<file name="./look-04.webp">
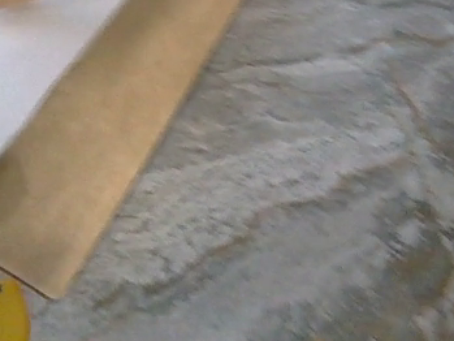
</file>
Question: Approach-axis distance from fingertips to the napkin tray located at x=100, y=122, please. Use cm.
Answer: 5.2

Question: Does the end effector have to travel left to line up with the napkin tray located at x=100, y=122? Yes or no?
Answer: Yes

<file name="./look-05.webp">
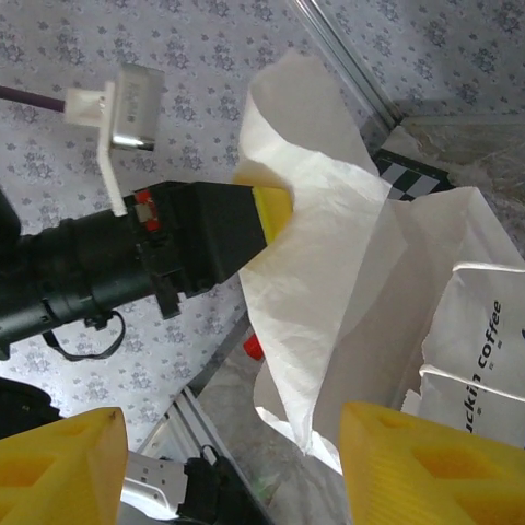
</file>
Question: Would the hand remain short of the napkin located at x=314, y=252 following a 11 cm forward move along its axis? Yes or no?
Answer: Yes

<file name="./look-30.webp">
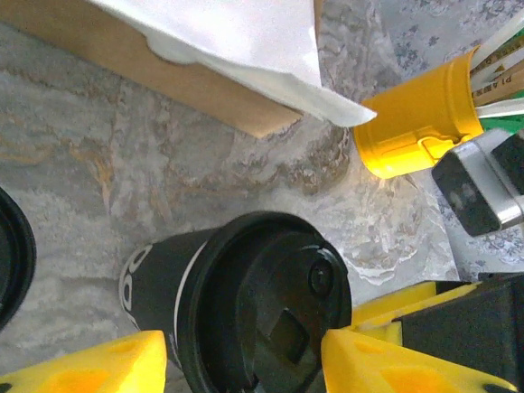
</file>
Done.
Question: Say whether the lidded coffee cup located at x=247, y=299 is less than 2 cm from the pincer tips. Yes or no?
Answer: No

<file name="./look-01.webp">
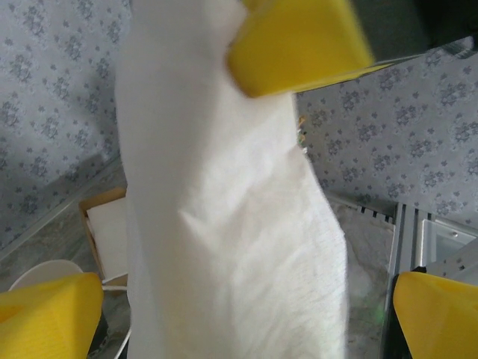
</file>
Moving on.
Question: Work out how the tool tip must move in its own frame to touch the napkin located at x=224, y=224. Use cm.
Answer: left: 0.7, then up: 2.2, then forward: 0.5

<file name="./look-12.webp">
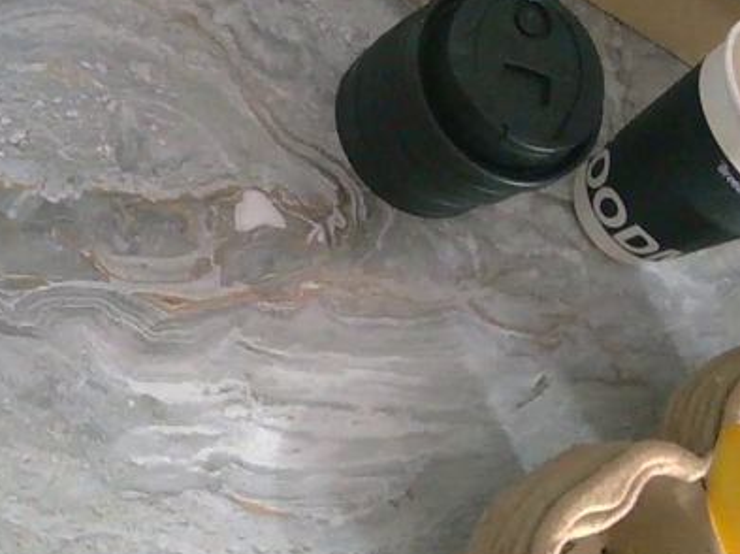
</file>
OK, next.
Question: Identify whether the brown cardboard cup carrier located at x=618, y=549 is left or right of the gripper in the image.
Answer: right

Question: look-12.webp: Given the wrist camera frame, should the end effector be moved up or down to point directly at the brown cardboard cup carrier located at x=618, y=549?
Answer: down

